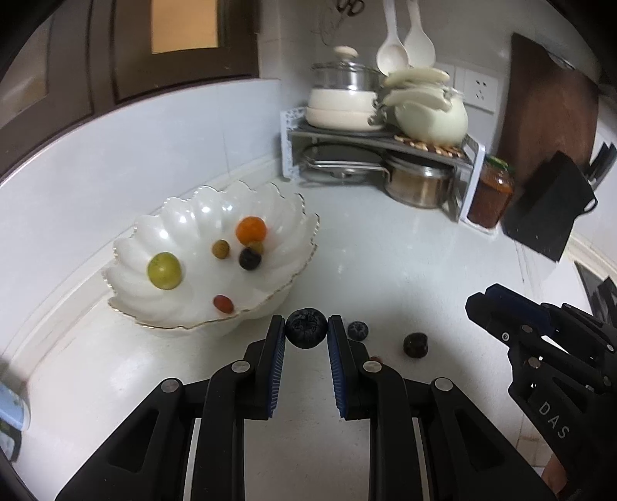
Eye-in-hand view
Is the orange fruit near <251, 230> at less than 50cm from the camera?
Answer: yep
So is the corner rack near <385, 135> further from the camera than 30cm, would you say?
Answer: yep
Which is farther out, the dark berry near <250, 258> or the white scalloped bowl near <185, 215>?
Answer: the white scalloped bowl
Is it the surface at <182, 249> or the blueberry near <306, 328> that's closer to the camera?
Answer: the blueberry near <306, 328>
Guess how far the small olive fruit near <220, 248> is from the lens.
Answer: 31.3cm
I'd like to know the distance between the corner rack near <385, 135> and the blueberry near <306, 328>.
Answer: 42.8cm
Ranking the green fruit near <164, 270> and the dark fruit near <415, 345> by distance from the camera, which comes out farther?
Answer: the green fruit
